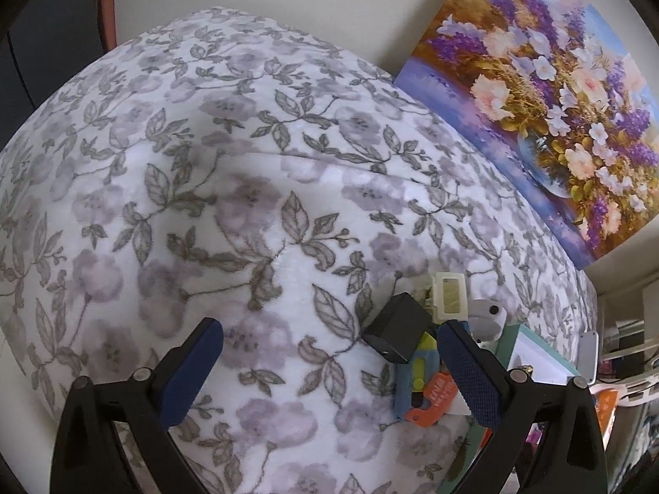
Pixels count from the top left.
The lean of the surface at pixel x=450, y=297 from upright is 66 deg.
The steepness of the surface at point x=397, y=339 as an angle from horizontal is 5 deg.
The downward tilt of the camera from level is 64 deg.
